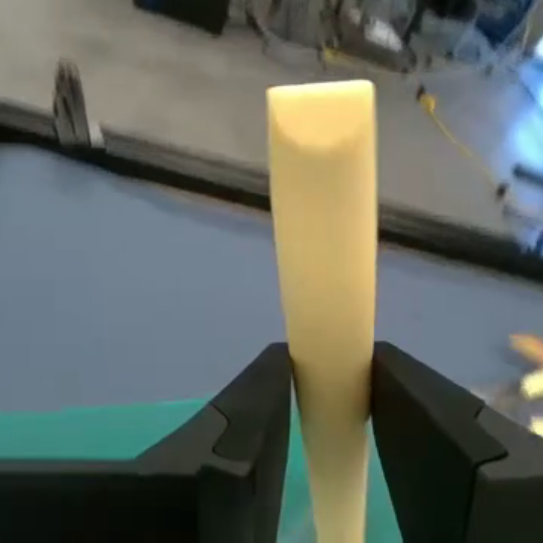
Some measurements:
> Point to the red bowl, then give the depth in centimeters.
I'd need a view that shows the red bowl, and this one doesn't.
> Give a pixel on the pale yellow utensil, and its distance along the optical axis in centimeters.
<322, 240>, 8.5 cm
